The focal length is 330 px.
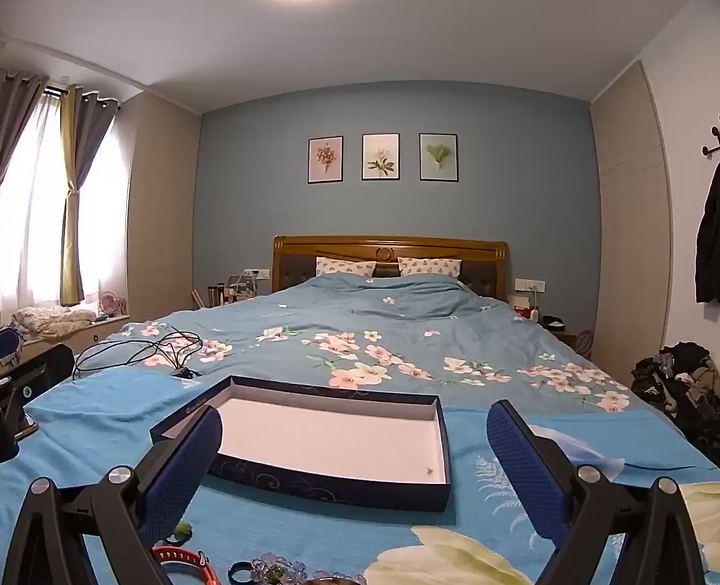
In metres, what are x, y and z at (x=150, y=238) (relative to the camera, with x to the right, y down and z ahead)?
(-1.724, -0.482, 2.292)

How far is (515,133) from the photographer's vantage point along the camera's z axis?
7.064 ft

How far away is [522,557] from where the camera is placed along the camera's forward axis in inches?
6.14

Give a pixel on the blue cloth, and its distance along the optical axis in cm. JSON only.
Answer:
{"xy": [298, 534], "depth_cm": 19.4}

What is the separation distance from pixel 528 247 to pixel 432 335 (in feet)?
4.97

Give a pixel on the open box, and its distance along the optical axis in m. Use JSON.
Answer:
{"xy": [330, 491], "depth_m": 0.232}

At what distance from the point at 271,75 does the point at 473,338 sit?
245.3cm

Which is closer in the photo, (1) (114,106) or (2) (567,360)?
(2) (567,360)

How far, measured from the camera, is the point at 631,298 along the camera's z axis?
5.354 feet

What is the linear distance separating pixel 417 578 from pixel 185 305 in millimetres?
3111

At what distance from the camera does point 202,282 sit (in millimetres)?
2840

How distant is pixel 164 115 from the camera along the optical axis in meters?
2.20

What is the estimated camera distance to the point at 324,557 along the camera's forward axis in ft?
0.56

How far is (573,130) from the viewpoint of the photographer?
6.656ft

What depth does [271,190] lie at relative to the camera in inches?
102.78

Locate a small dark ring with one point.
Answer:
[240, 572]

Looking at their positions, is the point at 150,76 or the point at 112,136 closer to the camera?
the point at 150,76

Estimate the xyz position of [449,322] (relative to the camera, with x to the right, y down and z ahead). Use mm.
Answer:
(391, 129, 1386)

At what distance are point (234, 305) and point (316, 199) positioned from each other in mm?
1274

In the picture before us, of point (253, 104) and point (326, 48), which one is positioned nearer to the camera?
point (326, 48)

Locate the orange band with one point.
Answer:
[194,582]
